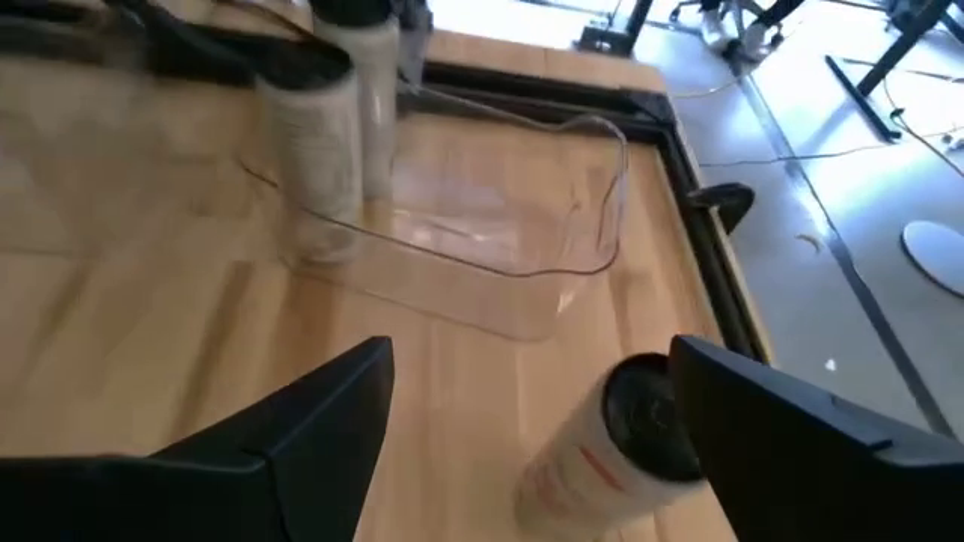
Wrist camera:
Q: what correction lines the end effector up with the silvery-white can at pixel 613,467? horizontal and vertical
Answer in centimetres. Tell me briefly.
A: 3.9 centimetres right and 8.6 centimetres down, roughly.
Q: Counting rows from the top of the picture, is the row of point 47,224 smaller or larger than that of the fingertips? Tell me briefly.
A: The row number is smaller for point 47,224.
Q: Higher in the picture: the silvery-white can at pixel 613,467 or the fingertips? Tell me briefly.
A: The fingertips are higher in the picture.
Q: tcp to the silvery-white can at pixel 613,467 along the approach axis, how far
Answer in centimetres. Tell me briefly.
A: Looks like 5.9 centimetres.
